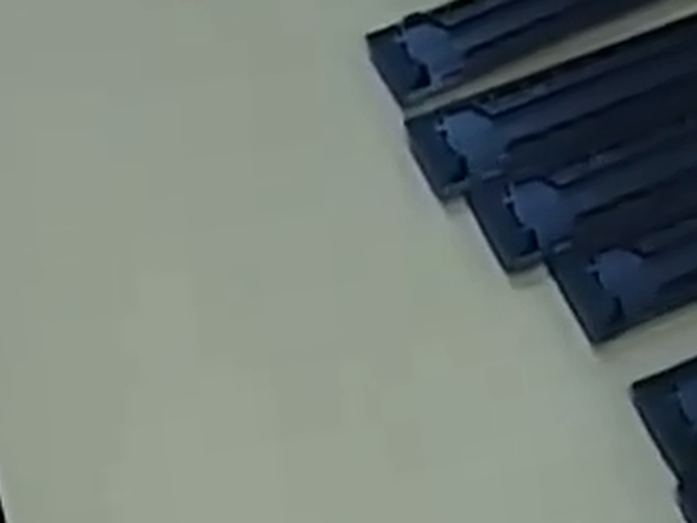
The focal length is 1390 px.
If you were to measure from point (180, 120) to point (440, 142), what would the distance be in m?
0.07

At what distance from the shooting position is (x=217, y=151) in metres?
0.38

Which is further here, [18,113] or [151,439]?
[18,113]

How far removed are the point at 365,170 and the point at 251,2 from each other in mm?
65

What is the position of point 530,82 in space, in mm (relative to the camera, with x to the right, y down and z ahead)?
(49, -48, 372)

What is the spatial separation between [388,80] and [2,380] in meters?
0.13

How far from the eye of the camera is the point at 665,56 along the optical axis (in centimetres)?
37.8

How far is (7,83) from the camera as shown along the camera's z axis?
15.29 inches

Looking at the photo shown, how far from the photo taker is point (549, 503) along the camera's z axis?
326mm

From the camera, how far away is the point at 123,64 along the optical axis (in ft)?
1.27

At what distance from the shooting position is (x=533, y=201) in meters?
0.35

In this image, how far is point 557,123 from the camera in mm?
365

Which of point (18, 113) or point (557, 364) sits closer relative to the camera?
point (557, 364)

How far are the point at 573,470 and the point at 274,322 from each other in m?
0.08

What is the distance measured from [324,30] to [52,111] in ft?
0.25

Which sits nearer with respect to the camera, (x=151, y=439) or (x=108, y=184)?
(x=151, y=439)

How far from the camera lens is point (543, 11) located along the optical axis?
1.269 feet

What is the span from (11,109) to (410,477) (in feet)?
0.49

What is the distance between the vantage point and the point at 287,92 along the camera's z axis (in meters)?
0.38

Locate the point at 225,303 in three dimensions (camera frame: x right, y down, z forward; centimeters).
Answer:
(-3.1, 1.1, 35.1)

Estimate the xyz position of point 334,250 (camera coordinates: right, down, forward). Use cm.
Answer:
(-0.3, -0.3, 35.4)
